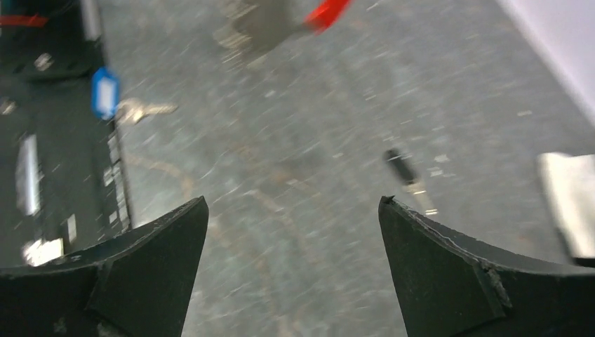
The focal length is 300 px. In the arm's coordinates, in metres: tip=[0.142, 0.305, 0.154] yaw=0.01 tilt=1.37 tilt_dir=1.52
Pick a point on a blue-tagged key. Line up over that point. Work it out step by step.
Blue-tagged key: at (106, 82)
Where the gripper would land: (252, 257)
Offset right in the image ≈ -0.158 m
Offset up in the image ≈ 0.163 m
Image right, in the arm's axes = (cos(yaw), sin(yaw)) = (cos(0.01), sin(0.01)) = (1.000, 0.010)
Image up, in the arm's axes = (-sin(yaw), cos(yaw)) = (-0.010, 1.000)
Move = offset right × image right + offset up × image up = -0.158 × (1.000, 0.010) + 0.163 × (-0.010, 1.000) = (-0.160, 0.161) m
Goal = tip + move = (0.142, 0.305) + (-0.160, 0.161) = (-0.018, 0.466) m
Distance to move = √((-0.160)² + 0.161²) = 0.227 m
Lined up before the move (within 0.02 m)? 0.227 ≥ 0.02, so no
